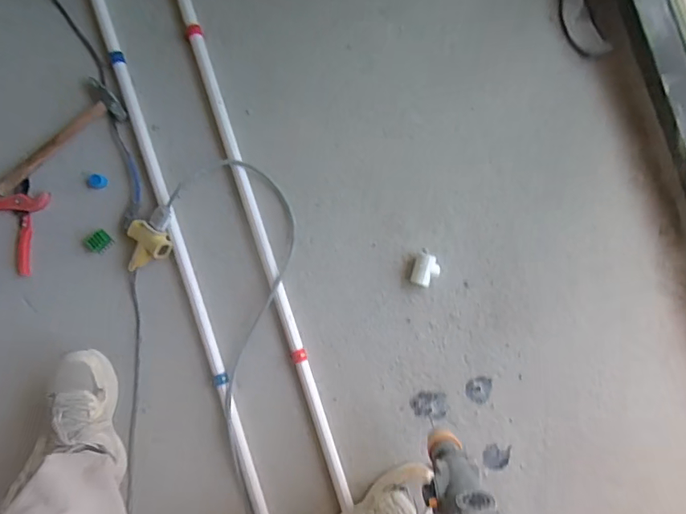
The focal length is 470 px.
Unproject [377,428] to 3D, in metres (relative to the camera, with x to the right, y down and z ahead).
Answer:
(0.066, 0.333, 0.908)

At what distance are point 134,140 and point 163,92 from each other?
0.111 metres

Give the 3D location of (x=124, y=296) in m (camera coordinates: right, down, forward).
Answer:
(-0.448, 0.081, 0.958)

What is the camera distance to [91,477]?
0.717 meters

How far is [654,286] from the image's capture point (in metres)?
0.876

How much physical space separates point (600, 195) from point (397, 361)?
495 mm

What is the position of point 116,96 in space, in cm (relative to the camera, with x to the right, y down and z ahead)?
(-45.7, -32.3, 94.3)

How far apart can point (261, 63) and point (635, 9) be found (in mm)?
692

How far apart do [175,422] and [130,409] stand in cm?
9.4

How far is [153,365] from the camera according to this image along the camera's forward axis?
0.971m

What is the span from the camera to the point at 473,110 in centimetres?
90.7

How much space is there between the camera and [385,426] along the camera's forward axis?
90.8 cm

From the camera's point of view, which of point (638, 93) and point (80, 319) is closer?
point (638, 93)

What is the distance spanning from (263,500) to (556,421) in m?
0.587

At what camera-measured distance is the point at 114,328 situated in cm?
96.6

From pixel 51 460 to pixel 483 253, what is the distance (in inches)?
31.67

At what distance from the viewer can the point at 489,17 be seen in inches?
36.17

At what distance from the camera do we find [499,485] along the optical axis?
0.894 m

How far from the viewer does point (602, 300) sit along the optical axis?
0.866m
